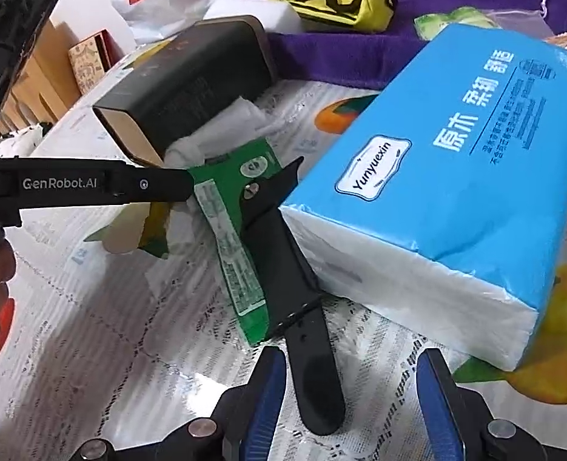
Depth to the blue tissue pack at pixel (452, 178), please. Reply in plain English.

10.2 centimetres from the camera.

what is distance of the surface at (404, 41) to the camera
Reply in plain English.

20.7 centimetres from the camera.

need distance the blue tissue pack at pixel (452, 178) to the black handle at pixel (309, 335)
Reply in plain English.

About 8.1 centimetres.

Find the depth of the black handle at pixel (309, 335). Reply in plain English.

Maybe 14.2 centimetres.

Which is further off, the surface at (441, 376) or the surface at (193, 129)? Reply in plain English.

The surface at (193, 129) is more distant.

Estimate the distance that separates the surface at (441, 376) and the surface at (193, 129). Reply in plain English.

About 21.7 centimetres, straight-line.

Which one is deeper in the image, the surface at (335, 174) or the surface at (248, 216)? Reply in plain English.

It would be the surface at (248, 216).

